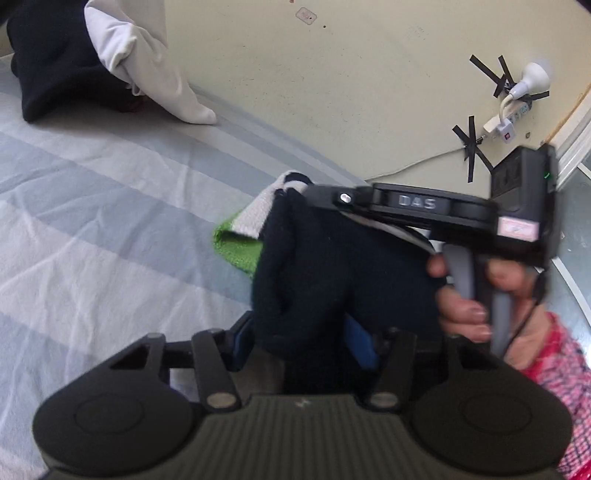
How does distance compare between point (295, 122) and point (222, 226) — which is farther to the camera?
point (295, 122)

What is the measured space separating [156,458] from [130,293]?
0.366ft

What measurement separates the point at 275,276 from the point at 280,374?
60 millimetres

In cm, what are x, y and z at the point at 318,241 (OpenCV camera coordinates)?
(1.0, -0.9, 16.1)

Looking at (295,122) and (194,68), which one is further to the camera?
(295,122)

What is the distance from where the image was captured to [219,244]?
0.621ft

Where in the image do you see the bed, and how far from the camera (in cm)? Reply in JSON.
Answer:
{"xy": [92, 192], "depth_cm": 14.3}

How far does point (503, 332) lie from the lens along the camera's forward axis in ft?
0.454

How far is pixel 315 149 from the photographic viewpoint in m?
0.551

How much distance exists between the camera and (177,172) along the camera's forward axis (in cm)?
21.4

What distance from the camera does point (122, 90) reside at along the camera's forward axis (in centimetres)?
19.1

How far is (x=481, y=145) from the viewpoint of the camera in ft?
1.875

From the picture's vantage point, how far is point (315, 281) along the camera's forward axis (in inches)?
5.76

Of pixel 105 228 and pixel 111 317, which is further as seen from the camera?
pixel 105 228

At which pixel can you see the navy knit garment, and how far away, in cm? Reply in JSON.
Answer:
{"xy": [332, 273], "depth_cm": 14.7}

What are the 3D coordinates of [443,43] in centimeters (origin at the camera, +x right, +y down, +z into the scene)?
(29.0, -43.9, 38.5)

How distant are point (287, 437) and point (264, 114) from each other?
1.761 ft

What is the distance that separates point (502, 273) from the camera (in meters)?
0.134

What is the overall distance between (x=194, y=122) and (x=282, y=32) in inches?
10.30
